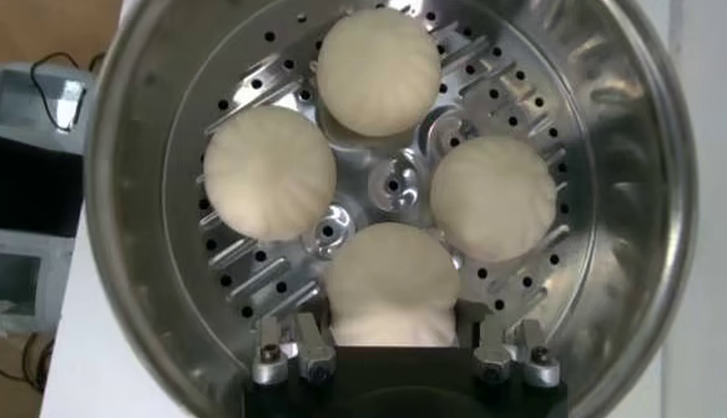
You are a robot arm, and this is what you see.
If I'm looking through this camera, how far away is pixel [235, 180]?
Approximately 21 cm.
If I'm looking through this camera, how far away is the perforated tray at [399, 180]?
Approximately 26 cm.
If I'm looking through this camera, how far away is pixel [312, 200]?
Approximately 22 cm.
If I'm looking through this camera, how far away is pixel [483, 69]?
Approximately 27 cm.
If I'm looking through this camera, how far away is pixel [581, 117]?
Approximately 25 cm.
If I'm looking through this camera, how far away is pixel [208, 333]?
Approximately 25 cm.
